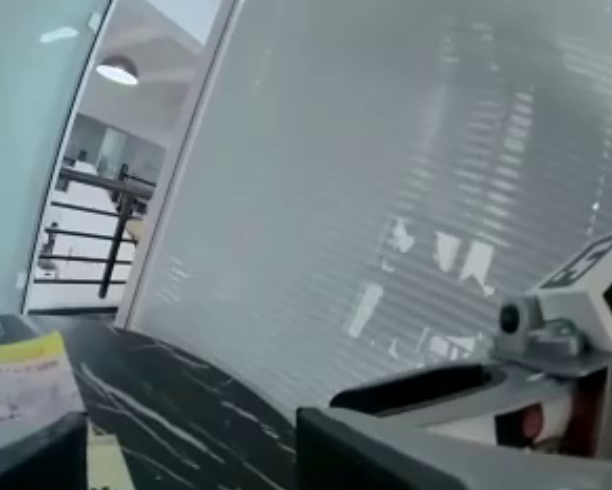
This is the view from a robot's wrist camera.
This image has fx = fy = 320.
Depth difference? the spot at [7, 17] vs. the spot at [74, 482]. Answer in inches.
29.8
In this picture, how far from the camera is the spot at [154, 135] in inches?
103.8
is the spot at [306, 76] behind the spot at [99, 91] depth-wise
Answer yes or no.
no
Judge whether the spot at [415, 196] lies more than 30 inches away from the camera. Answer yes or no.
no
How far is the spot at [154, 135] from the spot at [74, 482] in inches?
121.9
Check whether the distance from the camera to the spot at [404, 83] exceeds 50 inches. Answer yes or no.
no
